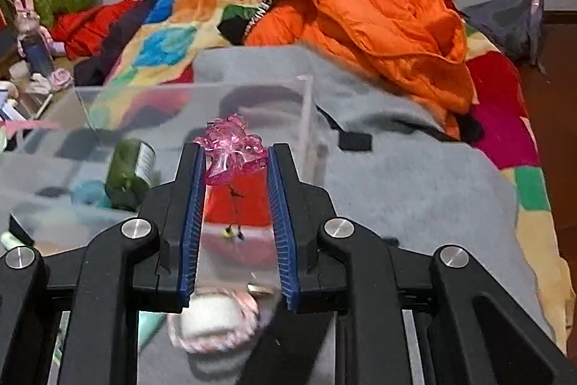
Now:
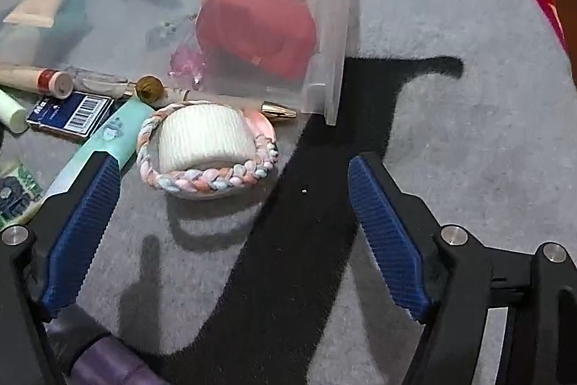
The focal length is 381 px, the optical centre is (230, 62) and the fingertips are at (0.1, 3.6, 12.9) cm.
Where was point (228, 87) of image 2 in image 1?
[224, 272]
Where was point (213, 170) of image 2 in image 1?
[216, 338]
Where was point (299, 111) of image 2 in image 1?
[275, 287]
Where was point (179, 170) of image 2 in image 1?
[195, 338]
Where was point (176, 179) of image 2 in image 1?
[194, 345]
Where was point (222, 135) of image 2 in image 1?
[221, 317]
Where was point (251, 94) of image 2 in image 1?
[241, 277]
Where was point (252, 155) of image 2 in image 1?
[241, 326]
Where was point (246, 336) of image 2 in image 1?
out of view
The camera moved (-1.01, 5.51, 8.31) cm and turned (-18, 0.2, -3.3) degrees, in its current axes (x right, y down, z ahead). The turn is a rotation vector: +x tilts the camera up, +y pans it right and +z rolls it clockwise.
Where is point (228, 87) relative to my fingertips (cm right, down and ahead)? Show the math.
Same point in image 1: (224, 272)
Lens distortion: too large to triangulate
Depth ≈ 18.2 cm
Right of the camera = (x − centre x) × depth / focal length = (228 − 230) × 18.2 / 381 = -0.1 cm
Down from the camera = (y − centre y) × depth / focal length = (87 − 62) × 18.2 / 381 = 1.2 cm
Offset = (right, down, depth) − fingertips = (-0.1, 1.2, 18.2) − (0.1, 3.6, 12.9) = (-0.2, -2.4, 5.3) cm
Between the fingers? no
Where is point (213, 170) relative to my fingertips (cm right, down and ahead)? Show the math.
Same point in image 1: (216, 338)
Lens distortion: too large to triangulate
Depth ≈ 12.2 cm
Right of the camera ≈ -0.6 cm
Down from the camera ≈ 3.6 cm
Offset = (right, down, depth) − fingertips = (-0.6, 3.6, 12.2) − (0.1, 3.6, 12.9) = (-0.7, 0.0, -0.7) cm
Between the fingers? yes
